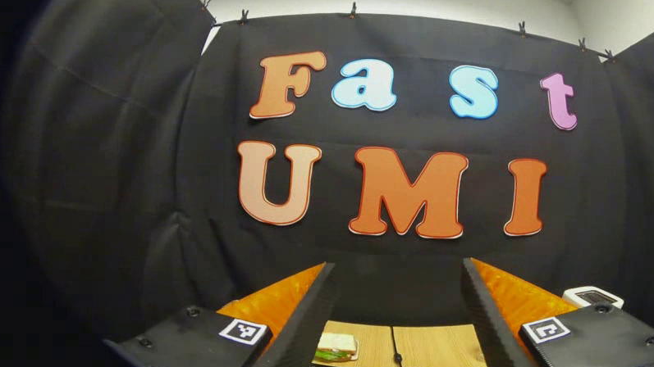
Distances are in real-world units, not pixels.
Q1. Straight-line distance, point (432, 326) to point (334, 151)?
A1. Around 29.8 inches

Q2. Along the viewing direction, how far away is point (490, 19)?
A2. Around 57.1 inches

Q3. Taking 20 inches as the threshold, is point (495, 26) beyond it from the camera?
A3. Yes

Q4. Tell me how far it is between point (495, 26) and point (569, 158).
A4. Around 28.0 inches

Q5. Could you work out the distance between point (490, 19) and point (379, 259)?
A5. Around 88.5 inches

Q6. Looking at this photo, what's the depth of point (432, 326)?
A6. Around 28.8 inches

